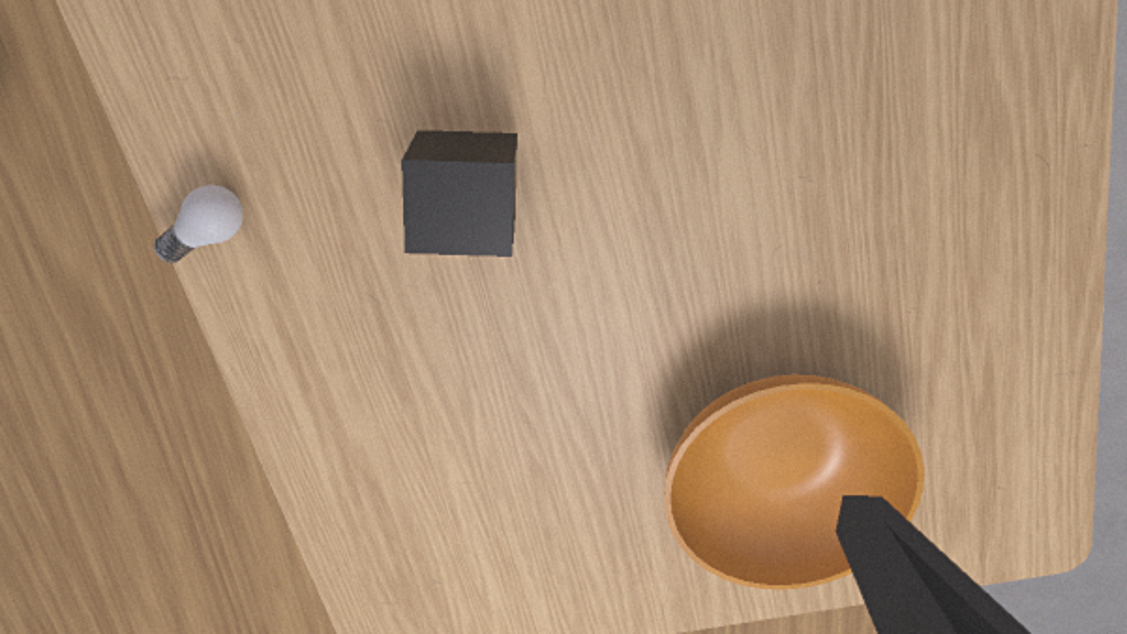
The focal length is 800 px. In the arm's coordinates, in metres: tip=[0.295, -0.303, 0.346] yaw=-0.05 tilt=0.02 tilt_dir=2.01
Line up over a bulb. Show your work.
Bulb: pixel (201, 222)
Spot straight below the gripper: (504, 60)
Error right in the picture ≈ -0.129 m
Error up in the picture ≈ -0.064 m
Picture right, in the arm's axes = (cos(yaw), sin(yaw)) = (cos(-0.05), sin(-0.05)) = (0.999, -0.050)
Picture up, in the arm's axes = (-sin(yaw), cos(yaw)) = (0.050, 0.999)
Move = error right * picture right + error up * picture up = -0.129 * (0.999, -0.050) + (-0.064) * (0.050, 0.999) = (-0.132, -0.057) m
Goal = tip + move = (0.295, -0.303) + (-0.132, -0.057) = (0.163, -0.360) m
Length of the move = sqrt((-0.132)^2 + (-0.057)^2) = 0.144 m
Lined up before moving (within 0.02 m)? 0.144 >= 0.02, so no
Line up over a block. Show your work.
Block: pixel (460, 194)
Spot straight below the gripper: (504, 60)
Error right in the picture ≈ -0.017 m
Error up in the picture ≈ -0.044 m
Picture right, in the arm's axes = (cos(yaw), sin(yaw)) = (cos(-0.05), sin(-0.05)) = (0.999, -0.050)
Picture up, in the arm's axes = (-sin(yaw), cos(yaw)) = (0.050, 0.999)
Move = error right * picture right + error up * picture up = -0.017 * (0.999, -0.050) + (-0.044) * (0.050, 0.999) = (-0.019, -0.043) m
Goal = tip + move = (0.295, -0.303) + (-0.019, -0.043) = (0.276, -0.346) m
Length of the move = sqrt((-0.019)^2 + (-0.043)^2) = 0.047 m
Lined up before moving (within 0.02 m)? 0.047 >= 0.02, so no
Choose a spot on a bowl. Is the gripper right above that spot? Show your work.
Bowl: pixel (784, 479)
Spot straight below the gripper: (504, 60)
Error right in the picture ≈ 0.143 m
Error up in the picture ≈ -0.214 m
Picture right, in the arm's axes = (cos(yaw), sin(yaw)) = (cos(-0.05), sin(-0.05)) = (0.999, -0.050)
Picture up, in the arm's axes = (-sin(yaw), cos(yaw)) = (0.050, 0.999)
Move = error right * picture right + error up * picture up = 0.143 * (0.999, -0.050) + (-0.214) * (0.050, 0.999) = (0.132, -0.221) m
Goal = tip + move = (0.295, -0.303) + (0.132, -0.221) = (0.427, -0.524) m
Length of the move = sqrt(0.132^2 + (-0.221)^2) = 0.257 m
Lined up (within 0.02 m)? 0.257 >= 0.02, so no
